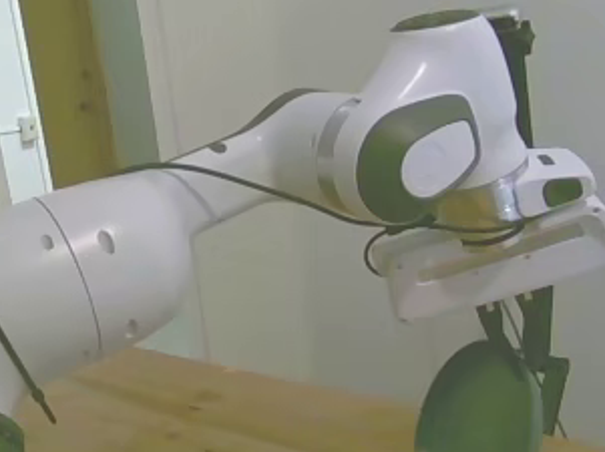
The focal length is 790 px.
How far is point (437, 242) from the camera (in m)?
0.667
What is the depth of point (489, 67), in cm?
58.0
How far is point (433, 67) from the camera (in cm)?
56.8
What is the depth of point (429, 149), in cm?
55.3
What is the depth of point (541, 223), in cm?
64.2
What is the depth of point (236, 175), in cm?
62.6
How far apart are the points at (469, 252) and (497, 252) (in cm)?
2.3
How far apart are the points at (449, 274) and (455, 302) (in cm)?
2.9
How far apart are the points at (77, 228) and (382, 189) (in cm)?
22.0
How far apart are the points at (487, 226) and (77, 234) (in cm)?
34.3
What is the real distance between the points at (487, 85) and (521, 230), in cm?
13.5
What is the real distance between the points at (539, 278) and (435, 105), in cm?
21.0
